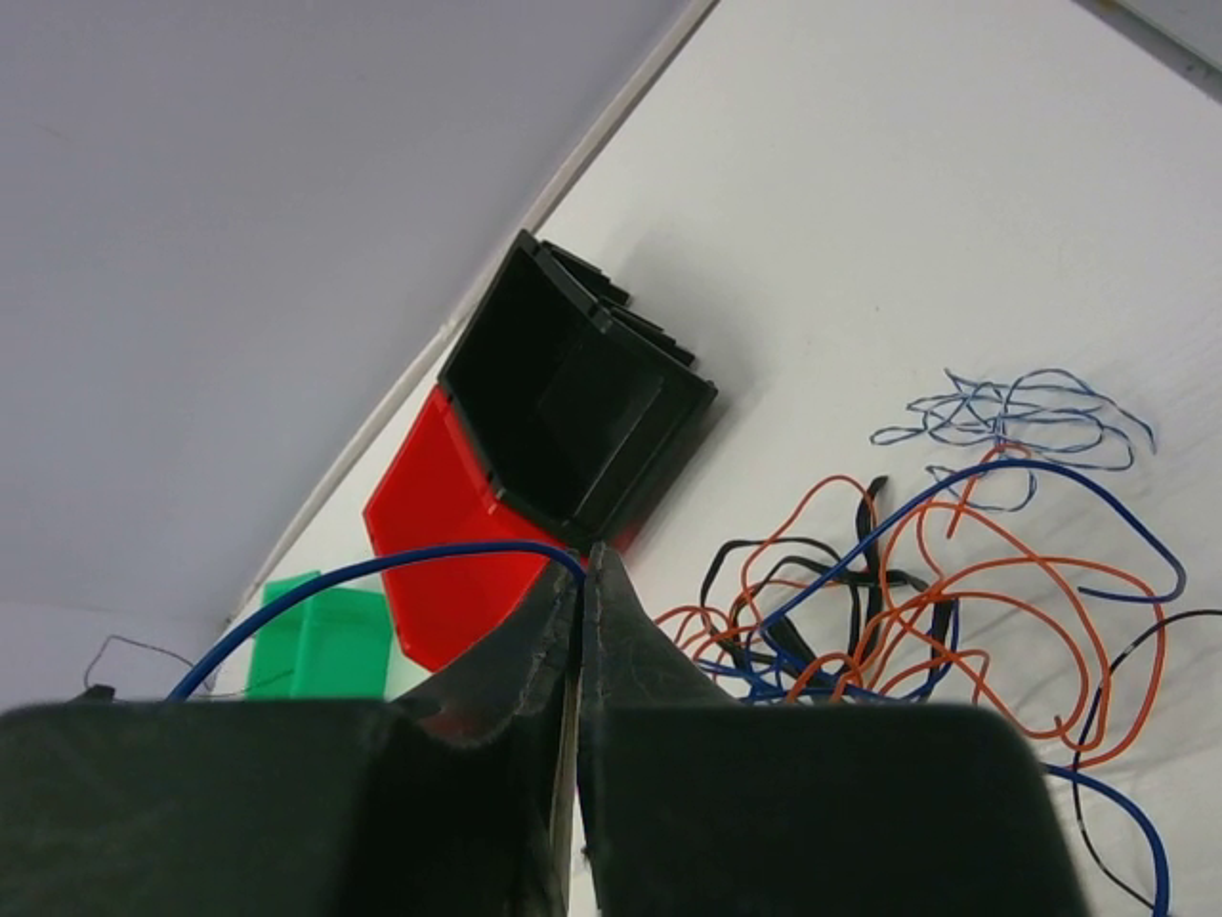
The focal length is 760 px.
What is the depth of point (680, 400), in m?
0.391
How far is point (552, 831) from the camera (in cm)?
6.5
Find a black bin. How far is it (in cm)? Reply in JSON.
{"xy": [579, 402], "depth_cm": 51.8}
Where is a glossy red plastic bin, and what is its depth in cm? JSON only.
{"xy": [434, 497], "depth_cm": 56.9}
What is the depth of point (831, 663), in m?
0.326
